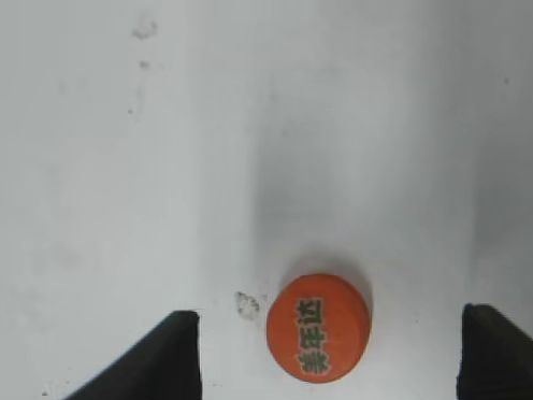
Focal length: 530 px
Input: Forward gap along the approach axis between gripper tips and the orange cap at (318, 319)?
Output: 0.021 meters
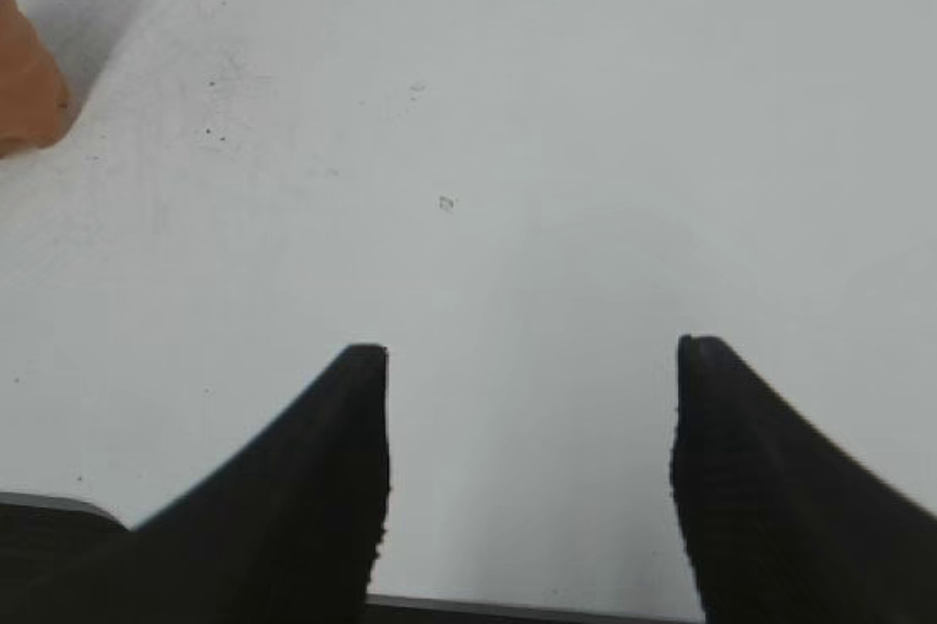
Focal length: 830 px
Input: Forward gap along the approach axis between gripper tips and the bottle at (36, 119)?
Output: 0.308 meters
